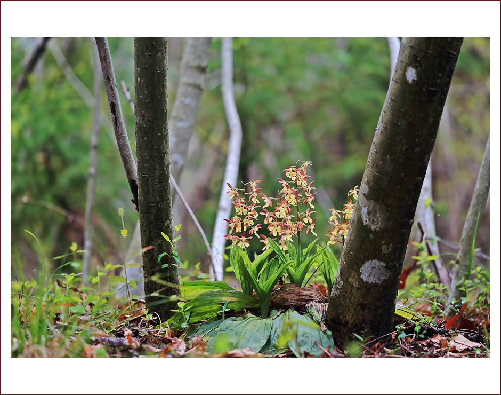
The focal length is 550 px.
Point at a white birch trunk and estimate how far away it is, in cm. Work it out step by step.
Pixel: (232, 155)
Edge pixels: (221, 279), (229, 38)
Span in pixels = sqrt((229 - 221)**2 + (279 - 38)**2) = 241 px
Actual span ~ 99.7 cm
Depth = focal length * actual span / span in pixels = 550 * 99.7 / 241 = 227.5 cm
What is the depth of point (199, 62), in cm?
209.0
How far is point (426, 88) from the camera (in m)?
1.177
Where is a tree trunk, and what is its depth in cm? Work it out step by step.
Pixel: (392, 190)
Edge pixels: (343, 344), (433, 38)
Span in pixels = sqrt((433 - 343)**2 + (344 - 38)**2) = 319 px
Actual span ~ 70.3 cm
Depth = focal length * actual span / span in pixels = 550 * 70.3 / 319 = 121.2 cm
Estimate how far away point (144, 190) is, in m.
1.323
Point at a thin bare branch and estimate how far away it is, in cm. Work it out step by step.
Pixel: (93, 166)
Edge pixels: (86, 283), (97, 48)
Span in pixels = sqrt((97 - 86)**2 + (283 - 48)**2) = 235 px
Actual span ~ 106.9 cm
Depth = focal length * actual span / span in pixels = 550 * 106.9 / 235 = 250.2 cm
